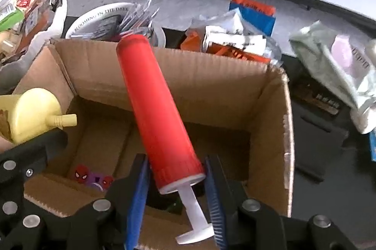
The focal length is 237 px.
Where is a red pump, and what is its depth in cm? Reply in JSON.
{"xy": [156, 112], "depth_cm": 12.2}
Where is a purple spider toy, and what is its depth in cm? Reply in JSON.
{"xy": [93, 177], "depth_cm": 25.2}
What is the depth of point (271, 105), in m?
0.180
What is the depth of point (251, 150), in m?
0.205
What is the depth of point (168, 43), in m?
0.415
